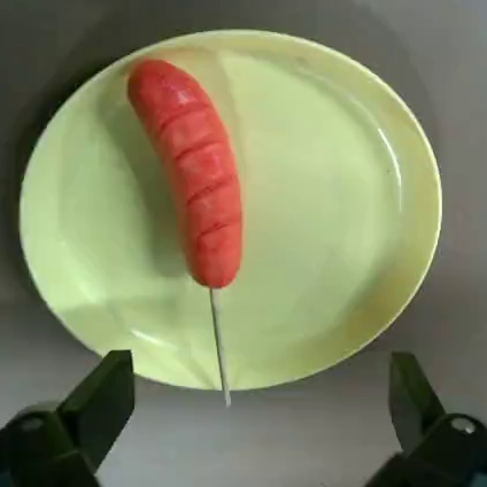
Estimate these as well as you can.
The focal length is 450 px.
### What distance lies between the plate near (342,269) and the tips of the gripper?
0.093 metres.

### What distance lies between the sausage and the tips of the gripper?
0.075 metres.

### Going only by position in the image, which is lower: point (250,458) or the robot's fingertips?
Point (250,458).

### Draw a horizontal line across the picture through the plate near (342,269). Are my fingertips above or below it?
Below.

